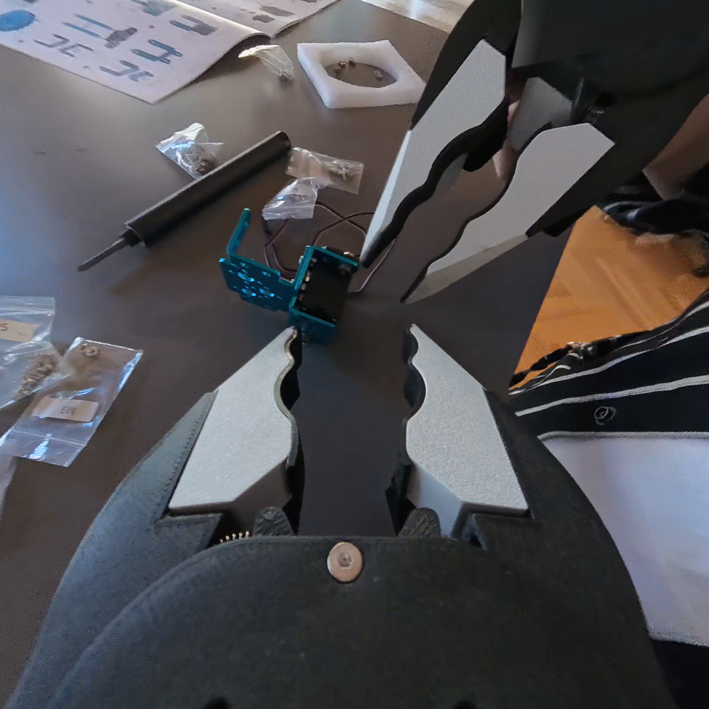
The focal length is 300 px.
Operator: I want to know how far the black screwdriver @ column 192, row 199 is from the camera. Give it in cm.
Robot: 21.3 centimeters
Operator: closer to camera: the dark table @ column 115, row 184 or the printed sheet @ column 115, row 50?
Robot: the dark table
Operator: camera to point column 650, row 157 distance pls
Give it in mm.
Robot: 111 millimeters
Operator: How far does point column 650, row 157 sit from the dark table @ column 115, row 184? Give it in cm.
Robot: 32.3 centimeters
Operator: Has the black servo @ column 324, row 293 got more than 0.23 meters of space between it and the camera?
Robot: no
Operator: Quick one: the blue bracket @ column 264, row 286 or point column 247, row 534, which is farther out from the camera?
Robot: the blue bracket @ column 264, row 286
